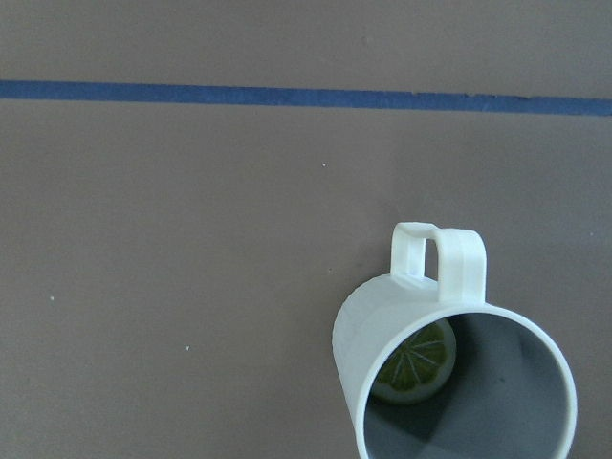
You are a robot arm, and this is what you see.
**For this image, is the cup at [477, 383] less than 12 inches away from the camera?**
yes

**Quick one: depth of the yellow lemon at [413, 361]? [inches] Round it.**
approximately 9 inches

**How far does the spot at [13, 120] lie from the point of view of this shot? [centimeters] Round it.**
approximately 24 centimeters

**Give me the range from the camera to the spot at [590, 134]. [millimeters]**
approximately 257 millimeters

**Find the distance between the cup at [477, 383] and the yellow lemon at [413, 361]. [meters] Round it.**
approximately 0.03 meters

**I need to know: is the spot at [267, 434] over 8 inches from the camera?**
yes

